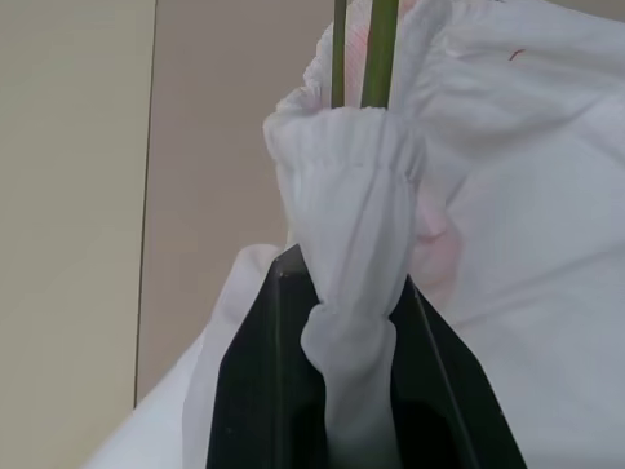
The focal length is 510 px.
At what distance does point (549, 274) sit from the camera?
0.795 ft

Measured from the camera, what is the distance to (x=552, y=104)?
24.9 cm

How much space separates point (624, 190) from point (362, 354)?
234 mm

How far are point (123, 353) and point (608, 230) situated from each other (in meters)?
0.26

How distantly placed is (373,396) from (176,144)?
310 millimetres

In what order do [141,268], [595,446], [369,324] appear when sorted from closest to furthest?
[369,324] < [595,446] < [141,268]

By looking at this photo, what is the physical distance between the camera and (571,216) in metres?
0.25

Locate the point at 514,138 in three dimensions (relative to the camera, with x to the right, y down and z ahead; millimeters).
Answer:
(97, -46, 251)

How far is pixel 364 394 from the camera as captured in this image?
0.200ft

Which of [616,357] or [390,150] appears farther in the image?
[616,357]

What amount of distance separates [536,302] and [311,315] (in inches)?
8.11

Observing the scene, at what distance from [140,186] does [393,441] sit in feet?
1.02

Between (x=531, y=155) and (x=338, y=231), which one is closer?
(x=338, y=231)

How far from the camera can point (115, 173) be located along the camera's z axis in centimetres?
35.2

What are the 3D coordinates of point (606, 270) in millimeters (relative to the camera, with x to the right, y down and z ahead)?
(132, 16, 235)

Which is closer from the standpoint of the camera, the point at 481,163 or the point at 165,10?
the point at 481,163

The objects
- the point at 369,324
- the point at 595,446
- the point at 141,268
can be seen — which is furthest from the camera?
the point at 141,268

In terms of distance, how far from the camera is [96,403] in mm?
282

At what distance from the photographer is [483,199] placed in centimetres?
25.3

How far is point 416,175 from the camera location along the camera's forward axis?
0.225 feet

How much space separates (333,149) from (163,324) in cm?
24.9

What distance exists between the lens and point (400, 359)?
0.206 feet

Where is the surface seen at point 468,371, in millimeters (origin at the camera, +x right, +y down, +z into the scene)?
(19, 17, 64)
